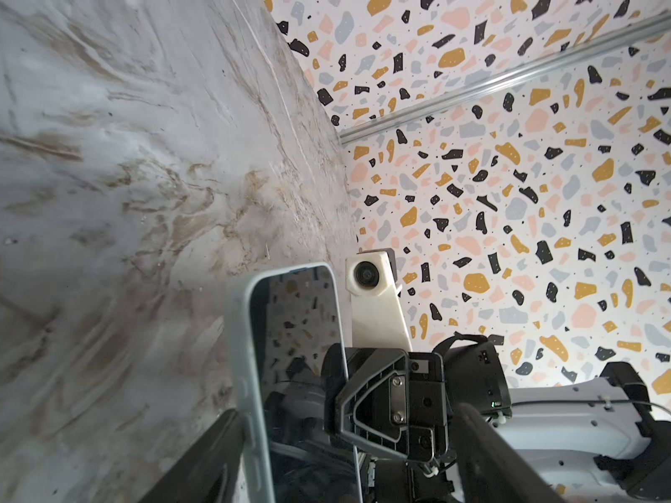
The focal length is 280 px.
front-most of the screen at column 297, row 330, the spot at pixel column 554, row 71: screen at column 297, row 330
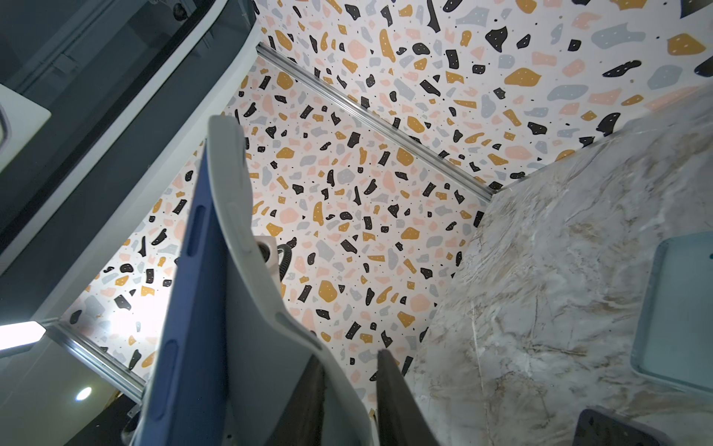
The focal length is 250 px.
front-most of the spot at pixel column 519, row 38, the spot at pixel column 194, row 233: spot at pixel column 194, row 233
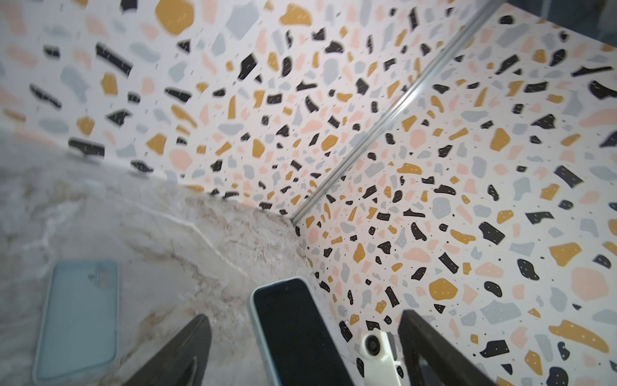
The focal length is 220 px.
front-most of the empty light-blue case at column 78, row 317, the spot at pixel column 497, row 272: empty light-blue case at column 78, row 317
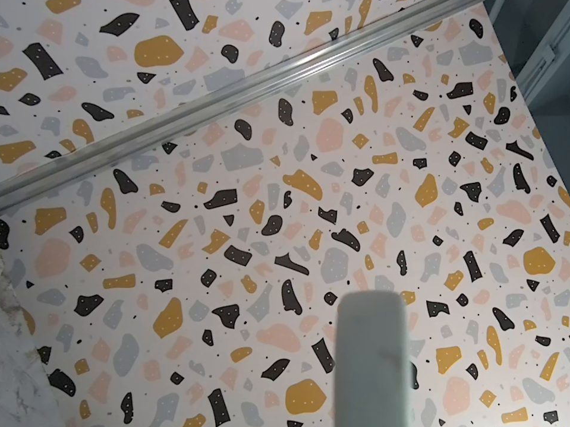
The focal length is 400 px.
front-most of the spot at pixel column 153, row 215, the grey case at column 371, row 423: grey case at column 371, row 423
